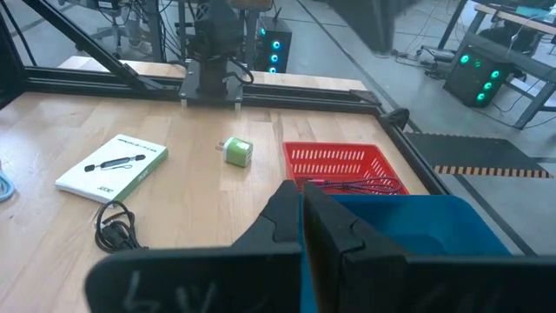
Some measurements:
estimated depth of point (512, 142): 2.55 meters.
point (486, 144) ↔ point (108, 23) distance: 3.55 meters.
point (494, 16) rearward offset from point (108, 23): 0.39 meters.
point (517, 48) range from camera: 2.73 meters.
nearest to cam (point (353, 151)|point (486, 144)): Point (353, 151).
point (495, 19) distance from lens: 3.02 meters.
